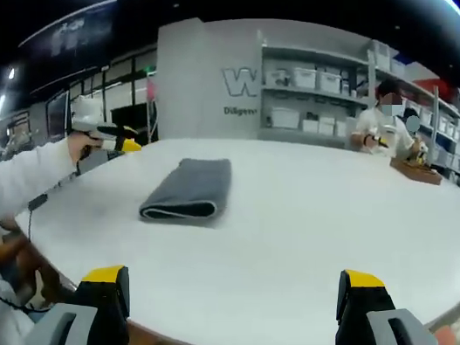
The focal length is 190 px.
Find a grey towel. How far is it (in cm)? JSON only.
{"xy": [194, 191], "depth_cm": 42.7}
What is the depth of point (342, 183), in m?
0.554
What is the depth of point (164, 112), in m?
2.717
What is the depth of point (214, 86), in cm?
257.5
